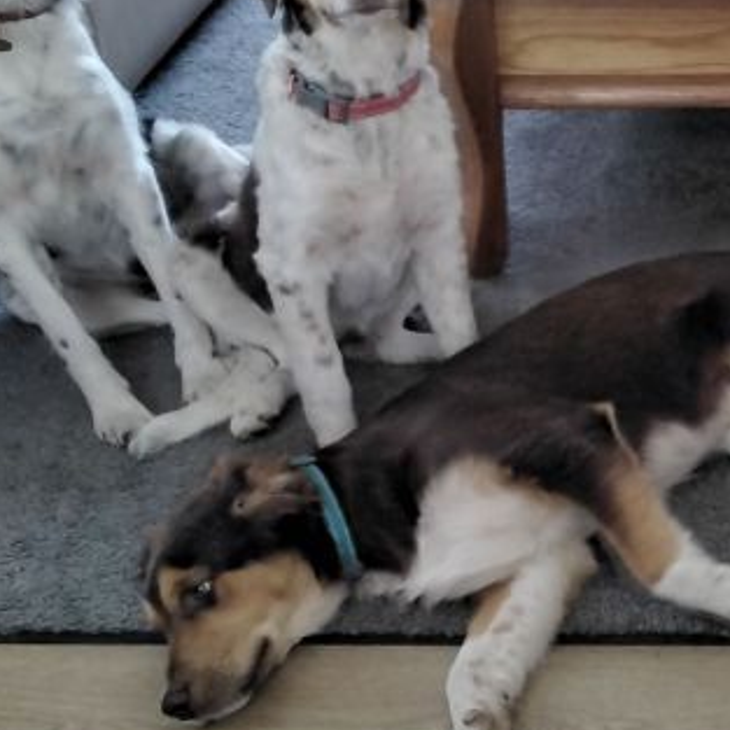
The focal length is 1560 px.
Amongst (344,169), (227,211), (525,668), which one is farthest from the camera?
(227,211)

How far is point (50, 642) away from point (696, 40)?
116cm

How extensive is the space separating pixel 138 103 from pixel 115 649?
4.95 feet

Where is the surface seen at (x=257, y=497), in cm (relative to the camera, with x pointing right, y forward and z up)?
(-11, 157, -13)

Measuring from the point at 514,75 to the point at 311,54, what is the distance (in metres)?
0.42

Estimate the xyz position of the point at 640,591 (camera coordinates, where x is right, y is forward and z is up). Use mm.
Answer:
(289, 1647, -237)

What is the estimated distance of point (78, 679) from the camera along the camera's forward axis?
5.41ft

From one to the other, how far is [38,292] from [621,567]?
0.88 m

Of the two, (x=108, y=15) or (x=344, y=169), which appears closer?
(x=344, y=169)

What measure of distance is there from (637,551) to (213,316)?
2.55 ft

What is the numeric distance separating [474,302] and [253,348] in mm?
335

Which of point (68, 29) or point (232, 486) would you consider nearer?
point (232, 486)

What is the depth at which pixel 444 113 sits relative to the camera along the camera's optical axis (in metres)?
1.91

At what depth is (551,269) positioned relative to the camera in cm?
228

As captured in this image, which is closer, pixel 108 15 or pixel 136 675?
pixel 136 675

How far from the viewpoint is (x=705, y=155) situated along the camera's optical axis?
8.33 feet

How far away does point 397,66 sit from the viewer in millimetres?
1860

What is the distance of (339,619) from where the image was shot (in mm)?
1672

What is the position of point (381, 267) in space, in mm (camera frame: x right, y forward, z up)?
(20, 1952, 122)

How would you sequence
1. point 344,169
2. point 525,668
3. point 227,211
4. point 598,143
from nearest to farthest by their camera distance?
1. point 525,668
2. point 344,169
3. point 227,211
4. point 598,143

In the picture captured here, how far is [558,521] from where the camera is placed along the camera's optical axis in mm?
1629

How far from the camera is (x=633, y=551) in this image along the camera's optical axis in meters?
1.56

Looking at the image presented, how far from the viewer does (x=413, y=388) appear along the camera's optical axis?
1.74 meters
